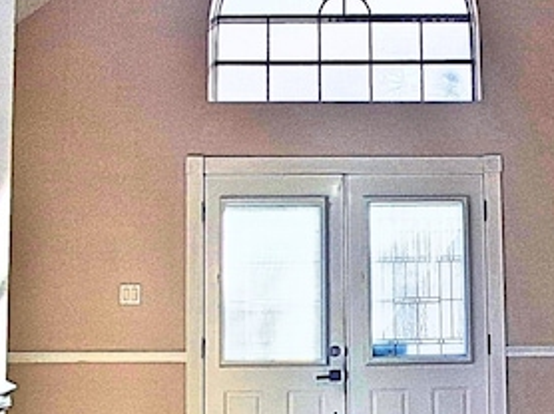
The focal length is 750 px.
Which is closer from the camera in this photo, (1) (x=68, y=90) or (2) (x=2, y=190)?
(2) (x=2, y=190)

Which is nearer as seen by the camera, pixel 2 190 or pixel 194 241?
pixel 2 190

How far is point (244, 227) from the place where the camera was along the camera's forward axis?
4.12 m

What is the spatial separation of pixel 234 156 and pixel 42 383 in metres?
1.56

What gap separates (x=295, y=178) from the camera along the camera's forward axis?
4127 mm

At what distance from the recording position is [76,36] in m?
4.37

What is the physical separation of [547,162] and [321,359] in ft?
5.34

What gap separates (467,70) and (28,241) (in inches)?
100

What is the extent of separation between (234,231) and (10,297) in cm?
121

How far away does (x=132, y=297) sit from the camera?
411cm

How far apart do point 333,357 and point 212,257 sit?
84 centimetres

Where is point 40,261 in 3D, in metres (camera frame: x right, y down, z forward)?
(-1.23, 0.30, 4.15)

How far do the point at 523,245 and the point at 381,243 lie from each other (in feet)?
2.52

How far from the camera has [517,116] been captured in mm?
4099

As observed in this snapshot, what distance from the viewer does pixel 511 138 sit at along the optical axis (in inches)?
160

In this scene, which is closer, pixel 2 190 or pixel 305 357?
pixel 2 190

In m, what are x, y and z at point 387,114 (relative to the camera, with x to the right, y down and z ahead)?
(0.61, -0.50, 4.17)

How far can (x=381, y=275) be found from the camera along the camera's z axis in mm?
4015

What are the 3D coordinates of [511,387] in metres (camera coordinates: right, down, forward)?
(1.25, 0.96, 3.86)

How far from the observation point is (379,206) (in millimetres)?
4080

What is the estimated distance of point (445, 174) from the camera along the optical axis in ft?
13.3
